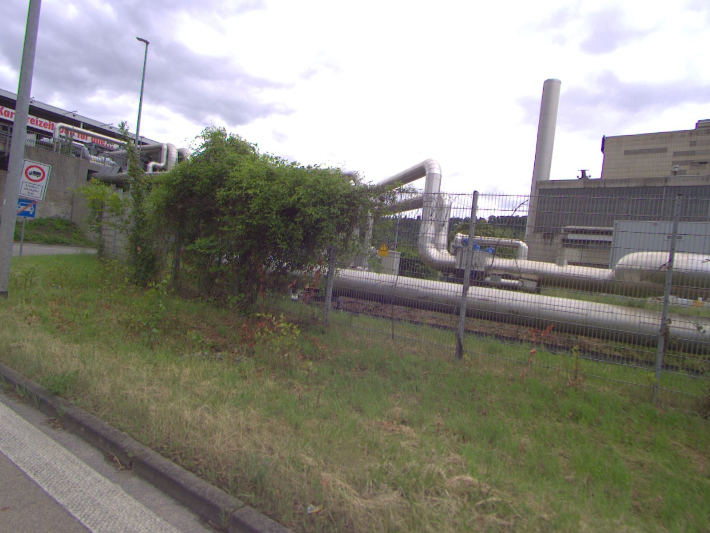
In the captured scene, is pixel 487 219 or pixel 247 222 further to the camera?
pixel 247 222

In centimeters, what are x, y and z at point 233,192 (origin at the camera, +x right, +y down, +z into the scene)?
(-230, -135, 857)

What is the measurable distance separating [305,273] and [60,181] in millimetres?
37068

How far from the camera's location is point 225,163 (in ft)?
30.4

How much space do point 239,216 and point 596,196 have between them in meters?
6.21

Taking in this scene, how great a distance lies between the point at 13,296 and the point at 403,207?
690cm

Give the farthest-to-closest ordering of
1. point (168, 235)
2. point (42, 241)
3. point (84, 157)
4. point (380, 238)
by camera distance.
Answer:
point (84, 157), point (42, 241), point (168, 235), point (380, 238)

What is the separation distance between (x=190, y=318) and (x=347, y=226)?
3415mm

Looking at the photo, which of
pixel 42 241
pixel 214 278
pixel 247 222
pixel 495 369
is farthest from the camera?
pixel 42 241

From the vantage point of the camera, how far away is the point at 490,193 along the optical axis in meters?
6.17

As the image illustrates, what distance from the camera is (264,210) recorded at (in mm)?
8039

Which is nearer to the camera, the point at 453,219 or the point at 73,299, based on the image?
the point at 453,219

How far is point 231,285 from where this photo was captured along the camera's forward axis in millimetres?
9113

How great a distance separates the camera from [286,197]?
306 inches

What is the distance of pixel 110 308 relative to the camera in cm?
786

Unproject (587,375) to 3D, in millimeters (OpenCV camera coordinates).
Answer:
(3319, 1491, 6006)

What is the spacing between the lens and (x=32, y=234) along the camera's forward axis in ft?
105

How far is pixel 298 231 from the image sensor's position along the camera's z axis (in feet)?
25.1

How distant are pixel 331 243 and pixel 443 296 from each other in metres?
4.01

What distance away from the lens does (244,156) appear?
30.6 feet

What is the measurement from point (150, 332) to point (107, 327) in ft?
1.95

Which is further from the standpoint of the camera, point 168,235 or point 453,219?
point 168,235

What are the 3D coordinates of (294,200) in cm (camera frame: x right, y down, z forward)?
(-104, -109, 772)
